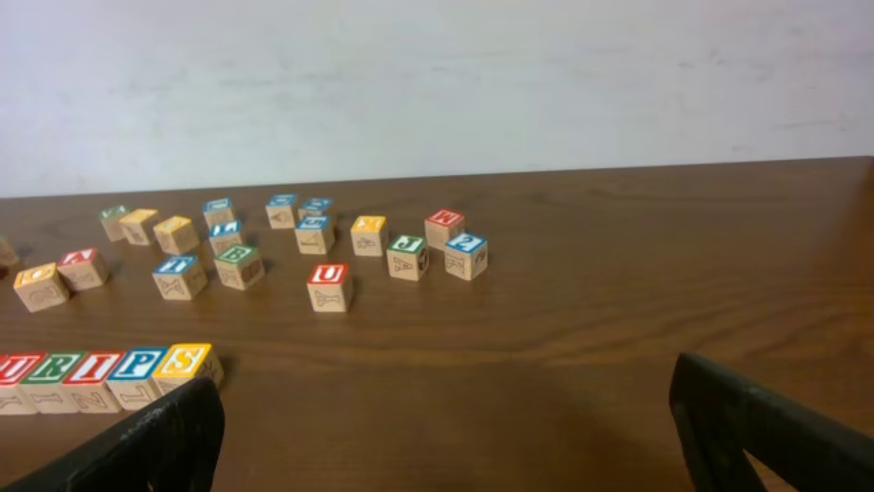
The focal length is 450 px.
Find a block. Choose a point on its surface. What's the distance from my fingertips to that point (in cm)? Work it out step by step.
Where the fingertips would meet: at (431, 406), depth: about 9.5 cm
Block: at (329, 284), depth: about 37.0 cm
Ahead = object depth - fingertip depth = 37.0 - 9.5 = 27.5 cm
Right of the fingertips: about -8.6 cm
Down from the fingertips: about 0.0 cm
Distance = sqrt(ahead^2 + right^2 + down^2) = sqrt(27.5^2 + (-8.6)^2 + 0.0^2) = 28.8 cm
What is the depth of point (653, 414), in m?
0.278
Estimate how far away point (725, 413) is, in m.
0.077
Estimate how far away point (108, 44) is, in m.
0.546
